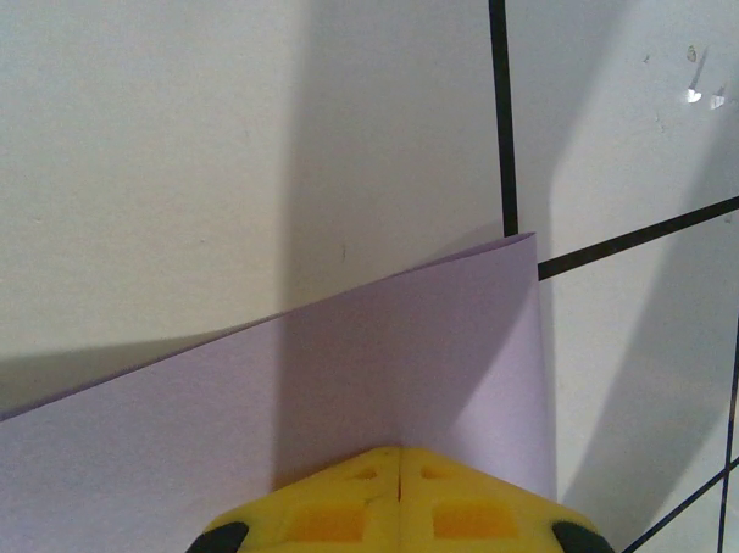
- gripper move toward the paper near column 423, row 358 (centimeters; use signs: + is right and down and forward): 1, -2, 1
